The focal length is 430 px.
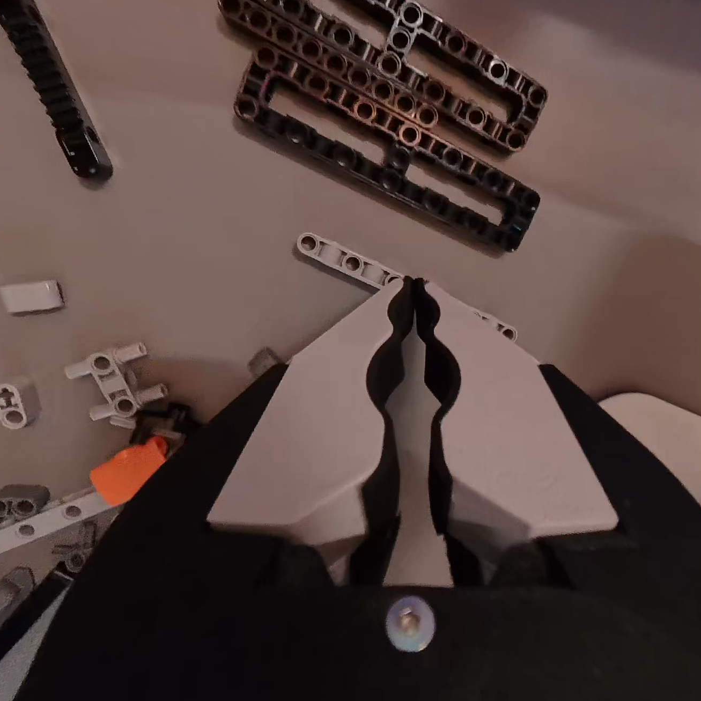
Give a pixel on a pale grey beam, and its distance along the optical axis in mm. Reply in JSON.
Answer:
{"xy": [346, 259], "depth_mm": 153}

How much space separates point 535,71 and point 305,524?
0.522 feet

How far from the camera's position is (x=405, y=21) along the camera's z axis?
0.13 meters

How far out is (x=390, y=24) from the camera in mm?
131

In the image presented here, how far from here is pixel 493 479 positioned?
69mm

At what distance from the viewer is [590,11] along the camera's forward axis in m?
0.13

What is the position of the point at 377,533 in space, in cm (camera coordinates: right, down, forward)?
(1.4, 7.6, 18.7)

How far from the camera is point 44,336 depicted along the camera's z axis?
162mm

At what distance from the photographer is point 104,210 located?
150 mm

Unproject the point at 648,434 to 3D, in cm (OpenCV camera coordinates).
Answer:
(13.4, 3.7, 17.5)

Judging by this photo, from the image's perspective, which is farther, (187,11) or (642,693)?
(187,11)

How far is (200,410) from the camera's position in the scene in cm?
17.2

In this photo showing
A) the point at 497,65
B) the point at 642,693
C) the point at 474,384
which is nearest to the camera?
the point at 642,693

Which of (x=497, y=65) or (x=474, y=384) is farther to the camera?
(x=497, y=65)

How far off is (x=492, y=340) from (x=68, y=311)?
0.458 feet

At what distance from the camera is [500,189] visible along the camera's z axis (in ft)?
0.47

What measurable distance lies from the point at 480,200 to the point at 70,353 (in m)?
0.15

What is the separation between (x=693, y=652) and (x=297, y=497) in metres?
0.06
